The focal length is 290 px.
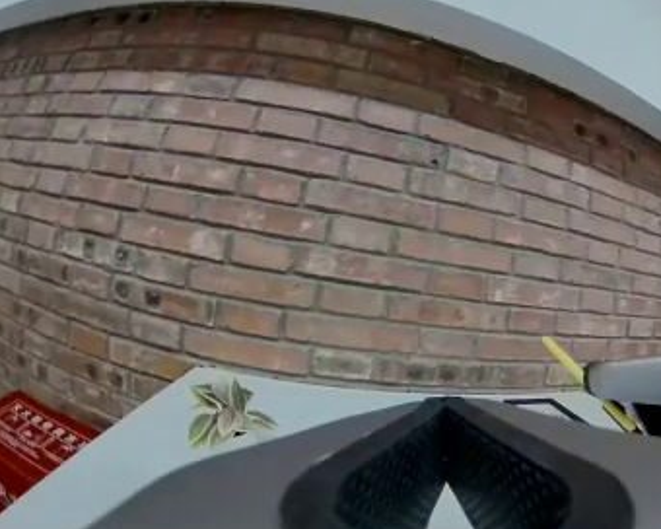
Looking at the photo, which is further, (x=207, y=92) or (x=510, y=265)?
(x=207, y=92)

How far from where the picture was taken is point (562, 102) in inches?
18.41

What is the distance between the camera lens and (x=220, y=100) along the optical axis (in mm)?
543

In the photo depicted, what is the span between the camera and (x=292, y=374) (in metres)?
0.533

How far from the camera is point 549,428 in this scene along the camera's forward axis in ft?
0.213

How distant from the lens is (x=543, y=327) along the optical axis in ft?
1.594

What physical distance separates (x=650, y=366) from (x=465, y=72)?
622 mm

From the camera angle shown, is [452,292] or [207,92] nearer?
[452,292]

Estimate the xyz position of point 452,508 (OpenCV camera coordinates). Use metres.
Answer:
(0.100, 0.249, 0.231)

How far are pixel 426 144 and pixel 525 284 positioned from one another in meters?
0.345

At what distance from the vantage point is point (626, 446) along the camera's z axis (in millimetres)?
43

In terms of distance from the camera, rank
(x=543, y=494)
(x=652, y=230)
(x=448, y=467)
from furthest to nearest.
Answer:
1. (x=652, y=230)
2. (x=448, y=467)
3. (x=543, y=494)

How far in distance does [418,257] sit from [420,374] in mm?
219

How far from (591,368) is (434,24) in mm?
590

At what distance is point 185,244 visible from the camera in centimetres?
55.0

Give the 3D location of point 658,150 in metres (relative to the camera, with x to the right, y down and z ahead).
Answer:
(0.871, -0.323, 0.434)

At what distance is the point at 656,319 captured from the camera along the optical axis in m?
0.447

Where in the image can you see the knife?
[560,360]
